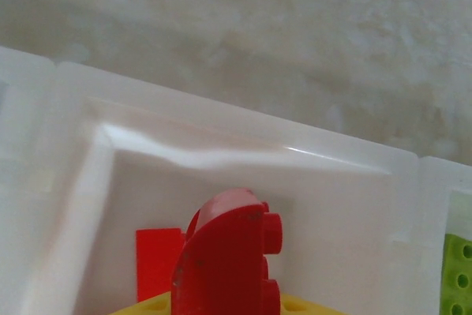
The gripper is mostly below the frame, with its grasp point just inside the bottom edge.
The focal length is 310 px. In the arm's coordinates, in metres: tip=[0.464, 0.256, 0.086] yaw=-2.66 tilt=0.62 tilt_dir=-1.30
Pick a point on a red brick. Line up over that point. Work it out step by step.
Red brick: at (227, 266)
Going straight down, the gripper lands at: (221, 307)
Error right in the picture ≈ -0.004 m
Error up in the picture ≈ 0.014 m
Picture right, in the arm's axes = (cos(yaw), sin(yaw)) = (cos(-2.66), sin(-2.66)) = (-0.886, -0.463)
Picture up, in the arm's axes = (-sin(yaw), cos(yaw)) = (0.463, -0.886)
Move = error right · picture right + error up · picture up = -0.004 · (-0.886, -0.463) + 0.014 · (0.463, -0.886) = (0.010, -0.011) m
New position = tip + move = (0.464, 0.256) + (0.010, -0.011) = (0.474, 0.245) m
Distance to move = √(0.010² + (-0.011)²) = 0.015 m
Lined up to begin with (within 0.02 m)? 0.015 < 0.02, so yes
